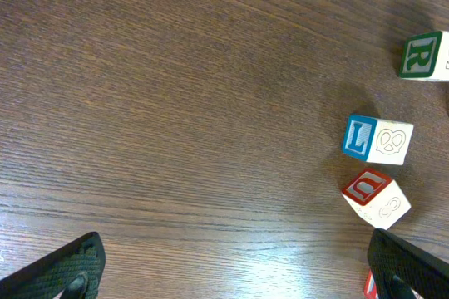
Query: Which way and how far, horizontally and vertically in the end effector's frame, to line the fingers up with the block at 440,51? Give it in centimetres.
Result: Shift 13.3cm right and 5.4cm up.
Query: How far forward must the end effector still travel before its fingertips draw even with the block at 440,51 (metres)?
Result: 0.115m along the approach axis.
